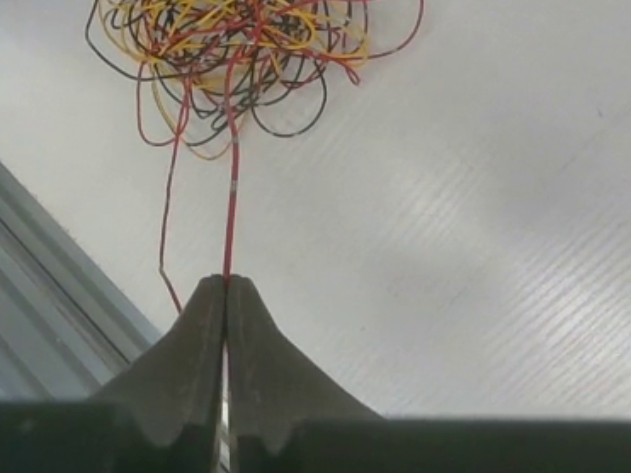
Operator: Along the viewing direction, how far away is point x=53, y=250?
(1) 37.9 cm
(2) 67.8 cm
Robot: (1) 37.9 cm
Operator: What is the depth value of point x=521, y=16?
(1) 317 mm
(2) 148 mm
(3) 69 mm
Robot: (1) 317 mm
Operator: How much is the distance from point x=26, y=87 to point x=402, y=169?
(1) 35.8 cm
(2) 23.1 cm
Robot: (2) 23.1 cm
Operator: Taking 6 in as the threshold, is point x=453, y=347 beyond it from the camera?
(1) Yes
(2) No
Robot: (1) Yes
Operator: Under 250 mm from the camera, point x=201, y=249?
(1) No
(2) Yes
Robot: (1) No
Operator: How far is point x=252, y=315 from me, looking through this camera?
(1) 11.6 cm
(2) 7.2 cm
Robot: (1) 11.6 cm
